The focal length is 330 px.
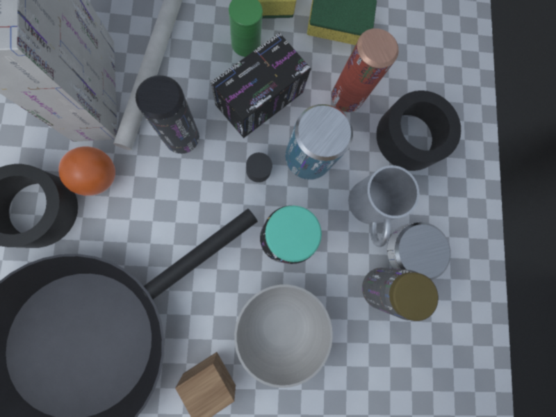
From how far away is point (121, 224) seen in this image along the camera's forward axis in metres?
0.474

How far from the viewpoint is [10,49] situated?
0.277 m

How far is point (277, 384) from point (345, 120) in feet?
1.126

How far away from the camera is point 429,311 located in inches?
15.27

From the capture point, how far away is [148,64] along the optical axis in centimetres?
48.5

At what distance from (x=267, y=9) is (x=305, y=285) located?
43.4 centimetres

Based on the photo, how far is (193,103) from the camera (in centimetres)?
50.9

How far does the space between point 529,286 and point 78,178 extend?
1.498m

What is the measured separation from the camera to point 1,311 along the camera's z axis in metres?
0.424

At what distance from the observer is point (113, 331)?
17.67 inches

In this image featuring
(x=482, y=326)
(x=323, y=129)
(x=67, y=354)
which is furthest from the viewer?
(x=482, y=326)

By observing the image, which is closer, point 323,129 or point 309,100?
point 323,129

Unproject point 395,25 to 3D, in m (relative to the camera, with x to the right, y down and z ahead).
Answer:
(0.201, -0.313, 0.563)

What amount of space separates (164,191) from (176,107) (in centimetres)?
15.6

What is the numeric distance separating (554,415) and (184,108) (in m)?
1.609

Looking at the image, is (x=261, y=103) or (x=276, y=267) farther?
(x=276, y=267)

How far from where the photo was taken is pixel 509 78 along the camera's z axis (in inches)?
53.71

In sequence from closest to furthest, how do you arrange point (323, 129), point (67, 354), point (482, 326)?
point (323, 129)
point (67, 354)
point (482, 326)

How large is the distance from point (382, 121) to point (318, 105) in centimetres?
14.9

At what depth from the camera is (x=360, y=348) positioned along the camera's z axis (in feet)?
1.575

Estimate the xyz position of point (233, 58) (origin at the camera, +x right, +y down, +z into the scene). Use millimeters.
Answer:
(-71, -240, 526)

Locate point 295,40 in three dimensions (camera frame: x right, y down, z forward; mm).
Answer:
(29, -276, 541)
